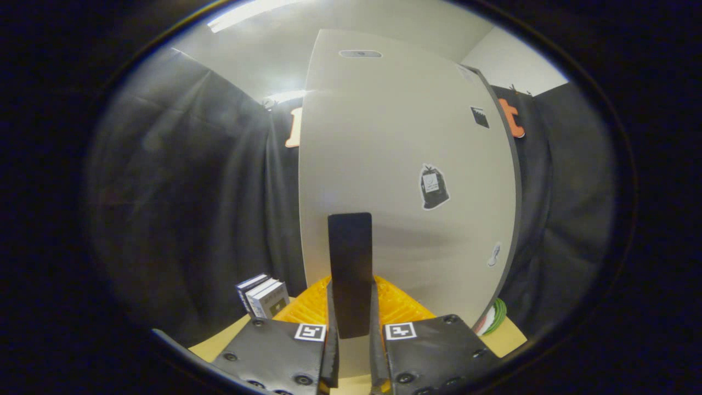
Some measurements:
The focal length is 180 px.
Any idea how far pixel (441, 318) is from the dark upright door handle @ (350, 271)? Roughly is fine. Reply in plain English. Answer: Looks like 3 inches.
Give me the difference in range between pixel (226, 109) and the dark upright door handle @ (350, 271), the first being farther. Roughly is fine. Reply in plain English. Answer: Approximately 18 inches.
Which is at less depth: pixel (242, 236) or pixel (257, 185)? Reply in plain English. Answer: It's pixel (242, 236).
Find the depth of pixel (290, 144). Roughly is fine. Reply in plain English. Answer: Depth: 33 inches.
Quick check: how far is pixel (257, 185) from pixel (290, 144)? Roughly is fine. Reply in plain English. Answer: I'd say 12 inches.
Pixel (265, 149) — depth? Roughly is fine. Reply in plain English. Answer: That's 35 inches.
